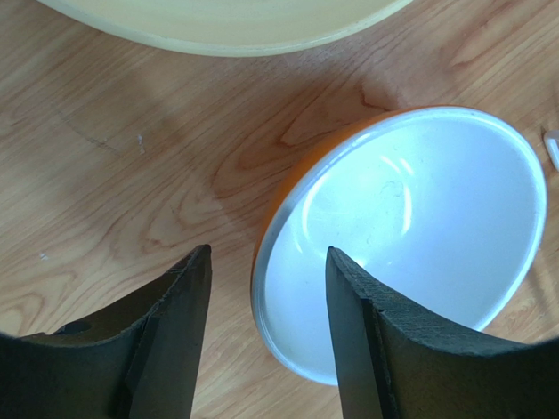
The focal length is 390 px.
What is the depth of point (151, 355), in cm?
7.2
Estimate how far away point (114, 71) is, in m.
0.137
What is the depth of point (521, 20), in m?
0.170
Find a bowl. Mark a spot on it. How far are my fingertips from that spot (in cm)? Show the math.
Where the fingertips would meet: pixel (268, 256), depth ≈ 14.9 cm
Bowl: pixel (412, 233), depth ≈ 18.4 cm
Ahead = object depth - fingertip depth = 18.4 - 14.9 = 3.5 cm
Right of the fingertips ≈ 6.9 cm
Down from the fingertips ≈ -0.7 cm
Straight-line distance = √(ahead² + right² + down²) = √(3.5² + 6.9² + (-0.7)²) = 7.8 cm
